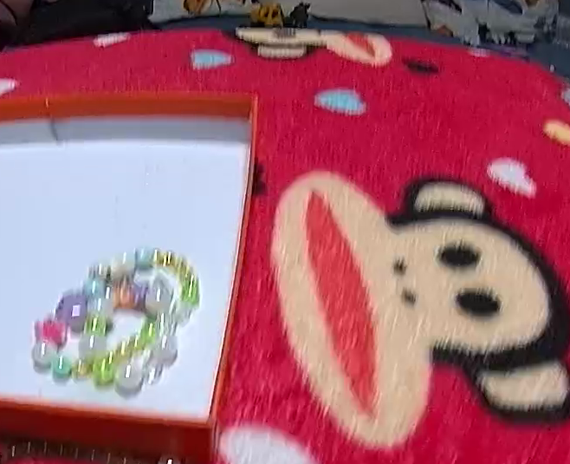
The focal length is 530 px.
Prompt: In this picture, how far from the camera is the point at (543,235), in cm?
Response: The camera is 25.7 cm from the point at (543,235).

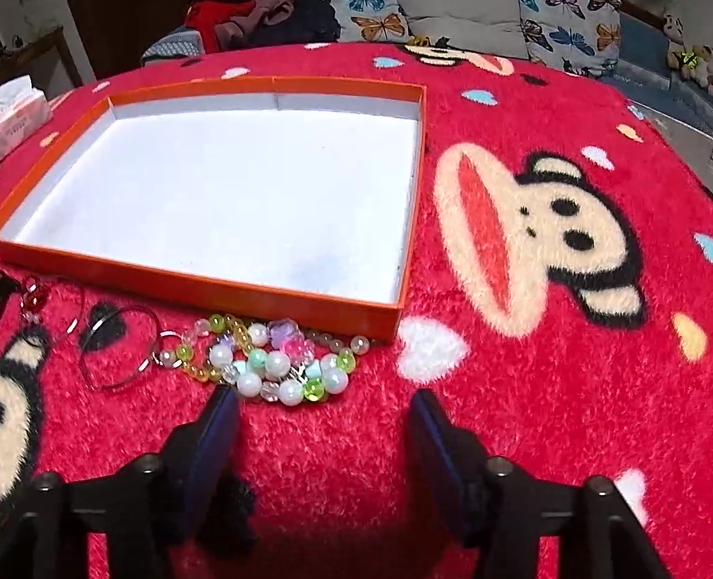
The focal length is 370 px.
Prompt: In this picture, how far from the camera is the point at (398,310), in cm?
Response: The camera is 13.1 cm from the point at (398,310).

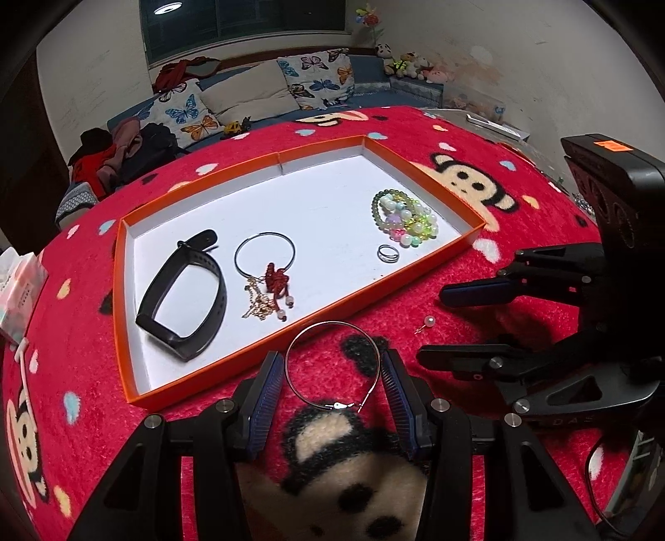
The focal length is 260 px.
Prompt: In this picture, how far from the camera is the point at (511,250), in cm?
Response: The camera is 21.9 cm from the point at (511,250).

